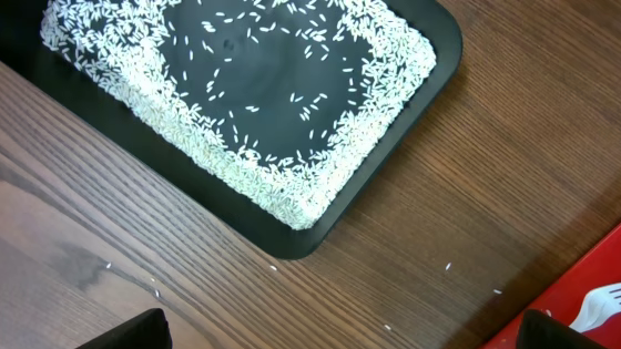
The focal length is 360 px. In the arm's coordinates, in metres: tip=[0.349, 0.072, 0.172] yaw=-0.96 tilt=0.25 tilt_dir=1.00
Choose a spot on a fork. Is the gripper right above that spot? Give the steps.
Fork: at (610, 299)
Where the gripper would land: (368, 191)
Offset right in the picture ≈ 0.184 m
Offset up in the picture ≈ -0.076 m
Picture right, in the arm's axes = (cos(yaw), sin(yaw)) = (cos(-0.96), sin(-0.96)) = (0.574, -0.819)
Picture up, in the arm's axes = (-sin(yaw), cos(yaw)) = (0.819, 0.574)
Move = offset right * picture right + offset up * picture up = 0.184 * (0.574, -0.819) + (-0.076) * (0.819, 0.574) = (0.043, -0.194) m
New position = tip + move = (0.349, 0.072) + (0.043, -0.194) = (0.392, -0.122) m
Distance to move = sqrt(0.043^2 + (-0.194)^2) = 0.199 m
Lined up (within 0.02 m)? 0.199 >= 0.02, so no
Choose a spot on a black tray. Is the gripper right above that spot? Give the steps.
Black tray: at (19, 50)
Where the gripper would land: (368, 191)
Offset right in the picture ≈ -0.245 m
Offset up in the picture ≈ 0.098 m
Picture right, in the arm's axes = (cos(yaw), sin(yaw)) = (cos(-0.96), sin(-0.96)) = (0.574, -0.819)
Picture up, in the arm's axes = (-sin(yaw), cos(yaw)) = (0.819, 0.574)
Move = offset right * picture right + offset up * picture up = -0.245 * (0.574, -0.819) + 0.098 * (0.819, 0.574) = (-0.060, 0.257) m
New position = tip + move = (0.349, 0.072) + (-0.060, 0.257) = (0.289, 0.329) m
Distance to move = sqrt((-0.060)^2 + 0.257^2) = 0.264 m
Lined up (within 0.02 m)? 0.264 >= 0.02, so no
